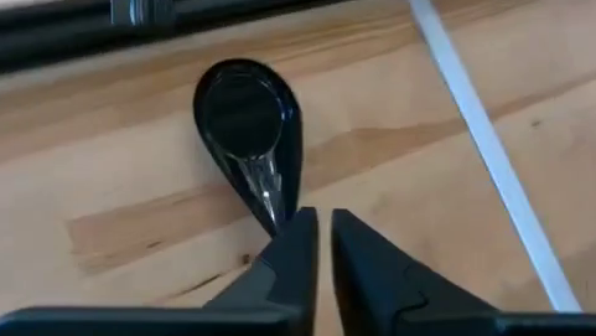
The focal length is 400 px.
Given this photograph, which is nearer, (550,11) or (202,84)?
(202,84)

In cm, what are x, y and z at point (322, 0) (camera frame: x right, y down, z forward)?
(1.5, -9.9, 23.4)

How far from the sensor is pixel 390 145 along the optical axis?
231 millimetres

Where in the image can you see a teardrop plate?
[245,129]

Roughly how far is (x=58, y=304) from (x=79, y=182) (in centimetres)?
5.4

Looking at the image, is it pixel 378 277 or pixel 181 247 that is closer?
pixel 378 277

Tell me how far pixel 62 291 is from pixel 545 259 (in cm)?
25.7

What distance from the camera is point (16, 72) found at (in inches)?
7.31

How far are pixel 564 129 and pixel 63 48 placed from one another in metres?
0.301

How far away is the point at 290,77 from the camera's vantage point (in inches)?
8.83

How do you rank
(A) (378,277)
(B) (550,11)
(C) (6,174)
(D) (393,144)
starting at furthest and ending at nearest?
(B) (550,11) > (D) (393,144) > (C) (6,174) > (A) (378,277)

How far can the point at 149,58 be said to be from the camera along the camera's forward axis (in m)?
0.207

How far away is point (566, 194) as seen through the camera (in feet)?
0.836

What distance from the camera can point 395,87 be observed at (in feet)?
0.789

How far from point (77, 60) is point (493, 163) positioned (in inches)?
9.43

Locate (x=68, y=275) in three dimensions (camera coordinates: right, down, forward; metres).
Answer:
(-0.100, 0.047, 0.174)

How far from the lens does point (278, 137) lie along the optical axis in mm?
199

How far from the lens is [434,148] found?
0.779ft
